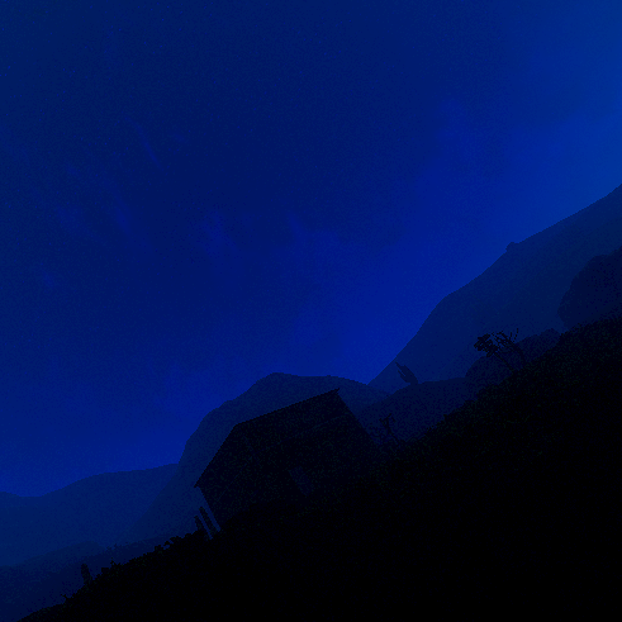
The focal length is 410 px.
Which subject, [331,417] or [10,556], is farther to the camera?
[10,556]

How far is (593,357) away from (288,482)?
678 inches

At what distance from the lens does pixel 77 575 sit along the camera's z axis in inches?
1612

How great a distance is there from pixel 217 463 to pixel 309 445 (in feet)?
24.6

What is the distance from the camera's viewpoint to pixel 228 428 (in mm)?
68061

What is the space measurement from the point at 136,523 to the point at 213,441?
2140 cm

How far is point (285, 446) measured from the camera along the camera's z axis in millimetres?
26274

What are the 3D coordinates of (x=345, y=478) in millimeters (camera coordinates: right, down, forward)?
(1924, 9692, 23206)

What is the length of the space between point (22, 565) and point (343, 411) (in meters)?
53.5

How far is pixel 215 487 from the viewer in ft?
91.8

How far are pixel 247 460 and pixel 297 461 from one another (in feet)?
10.6

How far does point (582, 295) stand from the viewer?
166 feet

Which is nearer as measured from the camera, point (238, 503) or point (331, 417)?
point (238, 503)

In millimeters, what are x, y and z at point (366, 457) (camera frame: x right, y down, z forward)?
(3601, 9688, 26562)

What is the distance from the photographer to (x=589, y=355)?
20211 mm

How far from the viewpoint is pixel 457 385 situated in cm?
5194

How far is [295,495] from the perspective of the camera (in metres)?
23.9

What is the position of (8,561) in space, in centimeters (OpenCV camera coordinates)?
(-5582, 4610, 6843)

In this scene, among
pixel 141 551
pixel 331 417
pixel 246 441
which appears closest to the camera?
pixel 246 441

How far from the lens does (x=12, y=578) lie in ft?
149

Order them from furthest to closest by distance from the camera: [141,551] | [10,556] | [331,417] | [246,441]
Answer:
[10,556] → [141,551] → [331,417] → [246,441]

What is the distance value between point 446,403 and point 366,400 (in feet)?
59.3

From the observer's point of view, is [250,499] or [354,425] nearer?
[250,499]
